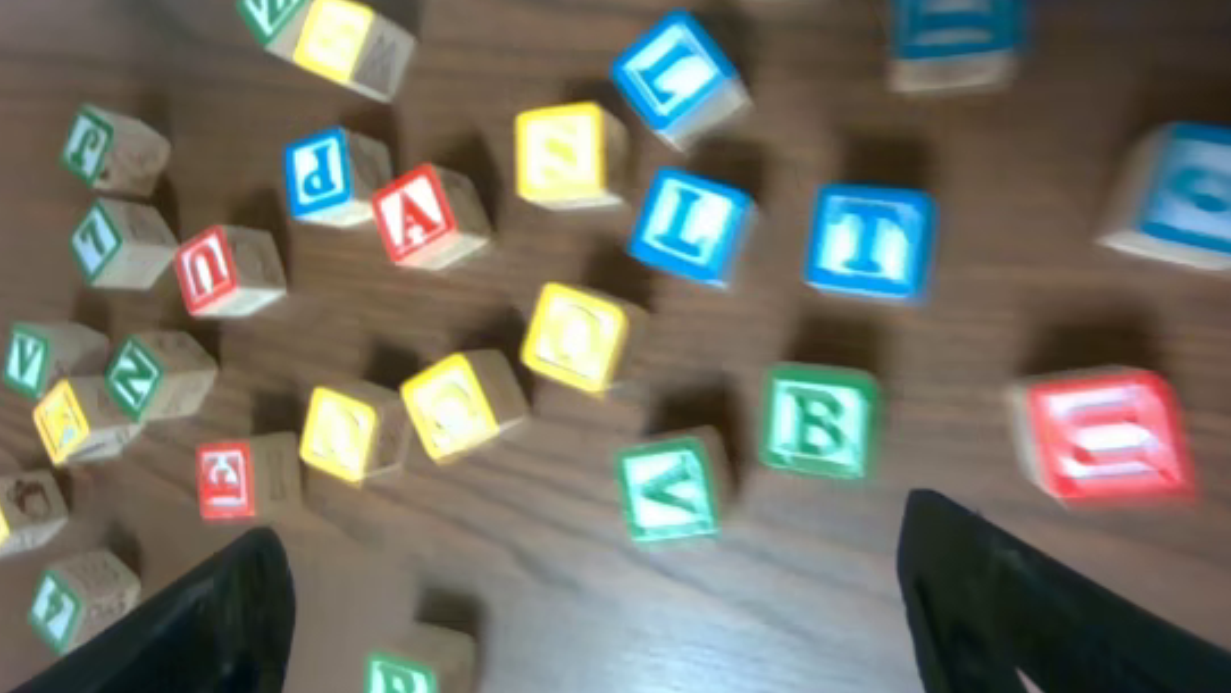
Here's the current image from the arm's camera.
grip width for the green block at <821, 407>: 3.0 centimeters
straight-line distance the yellow cube at <568, 135> to the yellow block at <341, 19>: 11.0 centimeters
farther one between the yellow block at <341, 19> and the green block at <821, 407>: the yellow block
